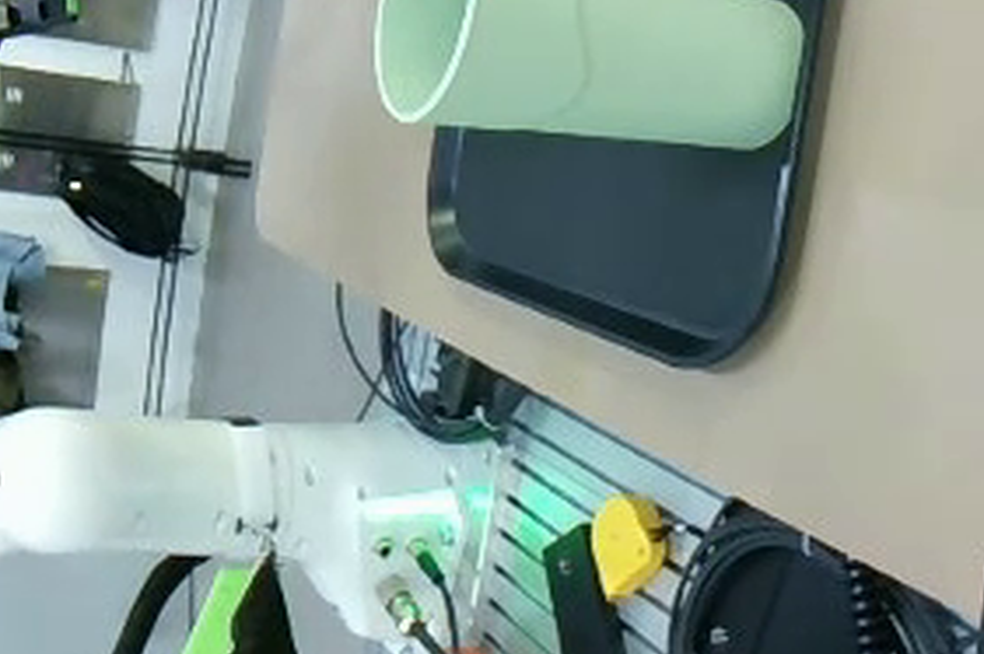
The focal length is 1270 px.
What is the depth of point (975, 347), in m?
0.43
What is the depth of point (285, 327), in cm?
362.7
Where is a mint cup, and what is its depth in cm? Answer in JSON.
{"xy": [516, 22], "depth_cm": 42.8}
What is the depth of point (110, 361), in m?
4.16
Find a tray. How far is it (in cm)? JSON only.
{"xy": [649, 243], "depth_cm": 60.0}
